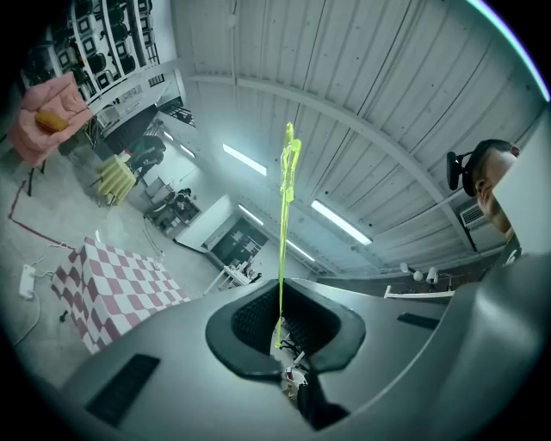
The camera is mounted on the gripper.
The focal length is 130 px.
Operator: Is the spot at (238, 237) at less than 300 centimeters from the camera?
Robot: No
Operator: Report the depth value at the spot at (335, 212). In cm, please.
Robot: 198.6 centimeters
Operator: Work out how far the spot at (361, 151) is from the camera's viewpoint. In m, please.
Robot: 1.347 meters
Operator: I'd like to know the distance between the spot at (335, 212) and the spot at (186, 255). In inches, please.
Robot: 157.7 inches
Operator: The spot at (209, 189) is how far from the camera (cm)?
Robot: 410.9 centimeters
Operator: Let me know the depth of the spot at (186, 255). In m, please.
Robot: 3.286 meters
